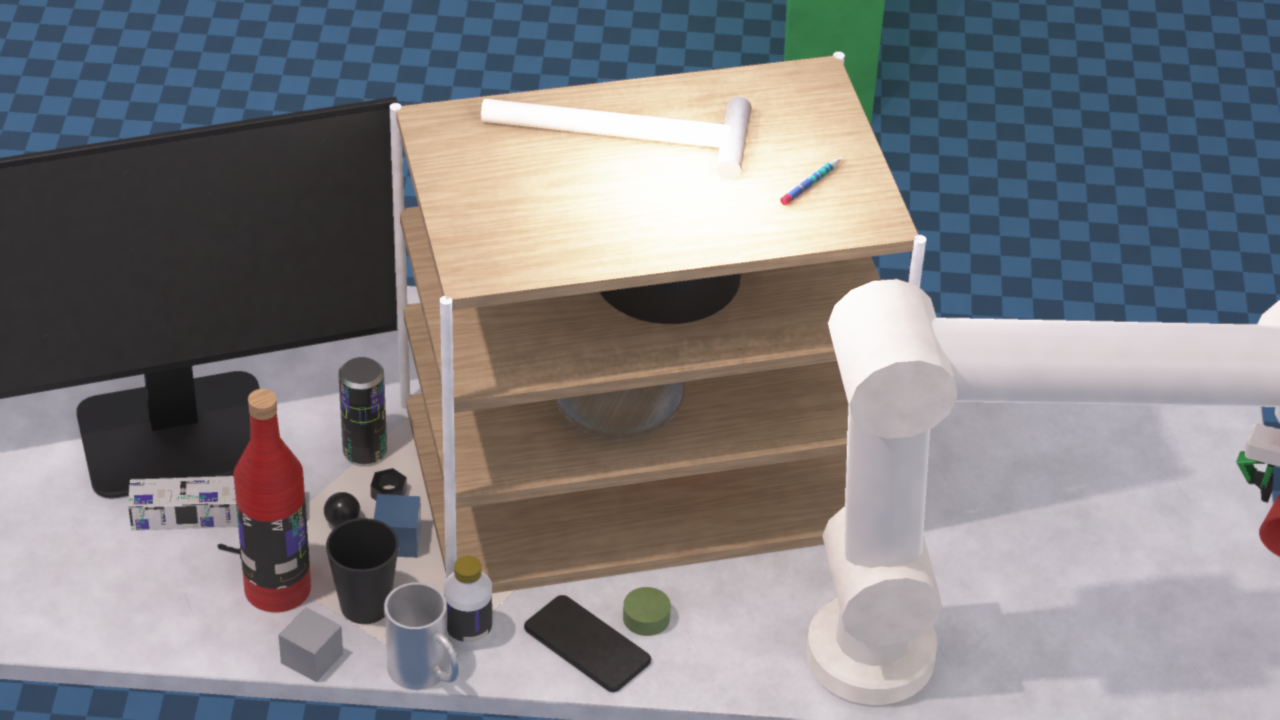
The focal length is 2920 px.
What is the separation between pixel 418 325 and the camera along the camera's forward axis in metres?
3.397

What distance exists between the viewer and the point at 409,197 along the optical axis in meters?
5.193

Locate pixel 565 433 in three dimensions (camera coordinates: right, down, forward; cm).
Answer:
(-8.4, 8.2, 327.7)

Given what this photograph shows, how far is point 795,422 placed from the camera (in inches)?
129.97

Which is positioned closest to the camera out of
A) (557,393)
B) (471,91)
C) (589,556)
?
(557,393)

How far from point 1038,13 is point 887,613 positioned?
2732mm

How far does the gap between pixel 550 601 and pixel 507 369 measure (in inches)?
12.45

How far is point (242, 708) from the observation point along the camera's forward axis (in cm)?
434.3

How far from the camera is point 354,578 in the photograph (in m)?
3.213

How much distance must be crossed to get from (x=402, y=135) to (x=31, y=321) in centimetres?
48.5

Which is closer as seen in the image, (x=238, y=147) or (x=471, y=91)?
(x=238, y=147)

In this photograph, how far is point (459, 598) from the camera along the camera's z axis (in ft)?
10.509

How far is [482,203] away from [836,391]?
0.501 meters

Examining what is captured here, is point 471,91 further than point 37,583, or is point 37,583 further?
point 471,91

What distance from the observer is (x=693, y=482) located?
3.434 m

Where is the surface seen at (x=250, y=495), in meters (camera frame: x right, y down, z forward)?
(-0.422, 0.147, 3.162)

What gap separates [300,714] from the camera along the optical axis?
433.8cm

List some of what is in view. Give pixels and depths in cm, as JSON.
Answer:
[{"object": "hammer", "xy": [636, 127], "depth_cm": 317.0}, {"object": "pen", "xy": [809, 182], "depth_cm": 313.1}]
